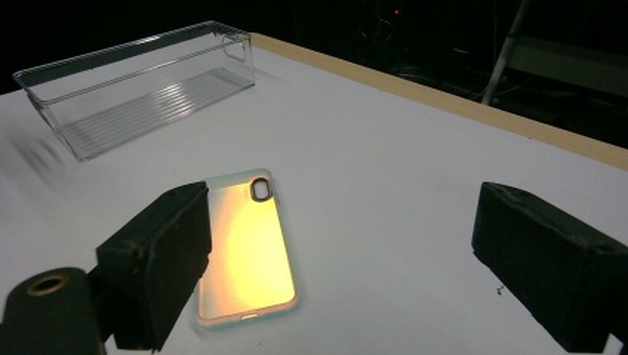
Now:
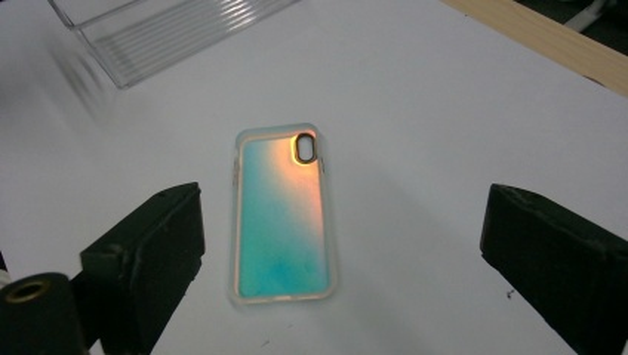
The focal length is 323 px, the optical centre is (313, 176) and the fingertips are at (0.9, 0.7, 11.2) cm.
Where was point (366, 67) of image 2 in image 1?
[308, 129]
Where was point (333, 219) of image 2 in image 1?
[293, 244]
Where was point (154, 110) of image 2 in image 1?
[115, 174]
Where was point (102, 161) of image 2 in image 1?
[58, 222]
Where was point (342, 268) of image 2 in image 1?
[306, 283]
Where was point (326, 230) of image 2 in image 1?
[288, 250]
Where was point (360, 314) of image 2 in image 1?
[329, 319]
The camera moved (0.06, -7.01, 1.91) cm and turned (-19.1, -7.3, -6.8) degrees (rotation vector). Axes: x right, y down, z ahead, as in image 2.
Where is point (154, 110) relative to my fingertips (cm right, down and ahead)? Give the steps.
In image 1: (115, 174)
Lens distortion: small
Corrected for the turn = (115, 174) rotated by (19.1, 7.3, 6.8) degrees = (165, 44)
Disparity in y = 44 − 110 = -66 px
Pixels from centre = 44 − 176 = -132 px
Depth = (focal length × move down − pixels from centre × move ahead) ÷ disparity = (323 × (-7.01) − (-132) × 1.91) ÷ (-66) = (-2264.23 − (-252.12)) ÷ (-66) = -2012.11 ÷ (-66) = 30.5 cm
Right of the camera = (x − centre x) × depth ÷ focal length = (154 − 313) × 30.5 ÷ 323 = -15.0 cm
Down from the camera = (y − centre y) × depth ÷ focal length = (110 − 176) × 30.5 ÷ 323 = -6.2 cm
Offset = (right, down, depth) − fingertips = (-15.0, -6.2, 30.5) − (0.9, 0.7, 11.2) = (-15.9, -6.9, 19.3) cm
Between the fingers? no
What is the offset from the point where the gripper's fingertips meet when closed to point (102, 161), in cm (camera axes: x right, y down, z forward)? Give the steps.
In image 1: (58, 222)
Lens distortion: small
Corrected for the turn = (58, 222) rotated by (19.1, 7.3, 6.8) degrees = (117, 87)
Disparity in y = 87 − 161 = -74 px
Pixels from centre = 87 − 176 = -89 px
Depth = (focal length × move down − pixels from centre × move ahead) ÷ disparity = (323 × (-7.01) − (-89) × 1.91) ÷ (-74) = (-2264.23 − (-169.99)) ÷ (-74) = -2094.24 ÷ (-74) = 28.3 cm
Right of the camera ≈ -18.7 cm
Down from the camera ≈ -1.3 cm
Offset = (right, down, depth) − fingertips = (-18.7, -1.3, 28.3) − (0.9, 0.7, 11.2) = (-19.6, -2.0, 17.1) cm
Between the fingers? no
